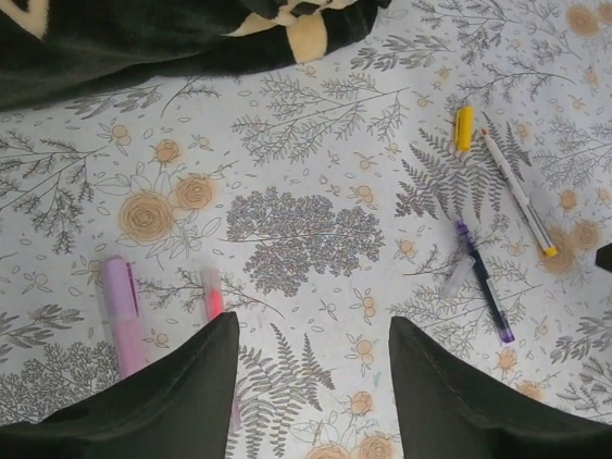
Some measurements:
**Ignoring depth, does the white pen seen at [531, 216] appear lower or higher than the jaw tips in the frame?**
Higher

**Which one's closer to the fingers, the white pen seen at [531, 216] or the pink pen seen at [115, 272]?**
The pink pen

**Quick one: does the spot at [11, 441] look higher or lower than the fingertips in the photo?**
Lower

